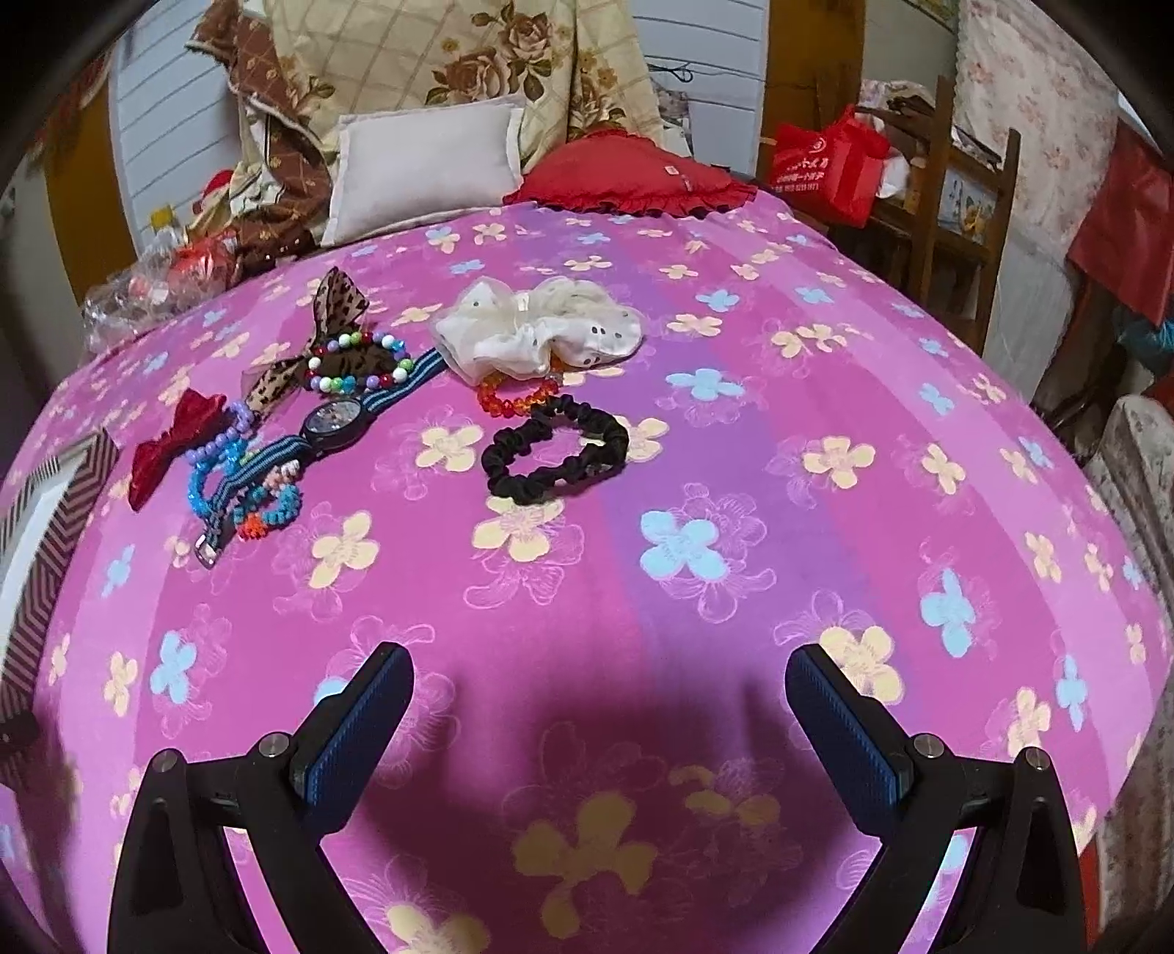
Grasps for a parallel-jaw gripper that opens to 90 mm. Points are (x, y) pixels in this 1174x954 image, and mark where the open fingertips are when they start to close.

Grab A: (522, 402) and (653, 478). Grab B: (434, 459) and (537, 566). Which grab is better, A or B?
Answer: A

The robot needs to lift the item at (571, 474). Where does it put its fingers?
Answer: [[463, 466], [647, 449]]

